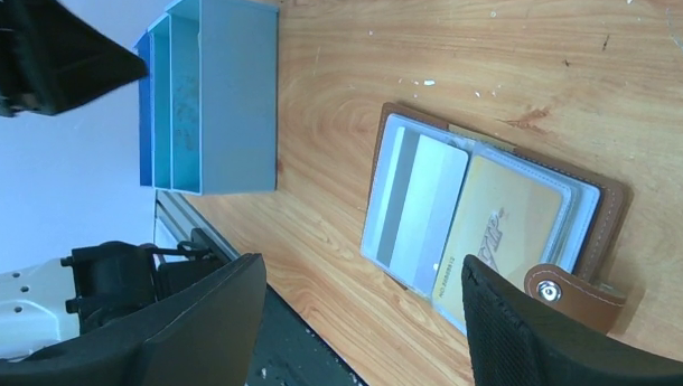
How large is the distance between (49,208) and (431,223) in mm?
658

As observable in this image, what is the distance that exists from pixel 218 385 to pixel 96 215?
73.9cm

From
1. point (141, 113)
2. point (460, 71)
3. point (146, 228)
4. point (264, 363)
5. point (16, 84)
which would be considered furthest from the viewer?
point (146, 228)

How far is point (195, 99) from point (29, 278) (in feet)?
0.710

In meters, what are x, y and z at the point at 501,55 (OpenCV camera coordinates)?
(0.080, -0.069, 0.236)

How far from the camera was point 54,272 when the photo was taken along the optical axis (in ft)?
1.490

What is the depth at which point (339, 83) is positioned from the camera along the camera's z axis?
0.357m

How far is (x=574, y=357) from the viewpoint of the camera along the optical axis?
68 mm

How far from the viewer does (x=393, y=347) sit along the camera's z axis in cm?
31.3

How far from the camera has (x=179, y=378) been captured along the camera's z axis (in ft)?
0.293

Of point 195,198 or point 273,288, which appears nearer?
point 273,288

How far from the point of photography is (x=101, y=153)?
0.737 m

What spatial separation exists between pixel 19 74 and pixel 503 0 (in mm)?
277

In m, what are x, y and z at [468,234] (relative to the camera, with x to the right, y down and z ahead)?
(0.065, 0.021, 0.241)

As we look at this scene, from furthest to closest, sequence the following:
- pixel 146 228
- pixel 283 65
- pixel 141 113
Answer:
1. pixel 146 228
2. pixel 141 113
3. pixel 283 65

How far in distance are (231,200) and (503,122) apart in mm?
368

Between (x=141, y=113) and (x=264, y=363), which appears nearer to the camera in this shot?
(x=264, y=363)

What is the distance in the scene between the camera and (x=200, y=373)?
3.93 inches

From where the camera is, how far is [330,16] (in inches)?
14.37

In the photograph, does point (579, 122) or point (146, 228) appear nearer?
point (579, 122)

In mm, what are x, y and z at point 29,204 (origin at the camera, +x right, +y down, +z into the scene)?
(-438, 16, 708)

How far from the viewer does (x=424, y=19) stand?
282mm

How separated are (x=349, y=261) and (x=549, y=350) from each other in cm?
28.2
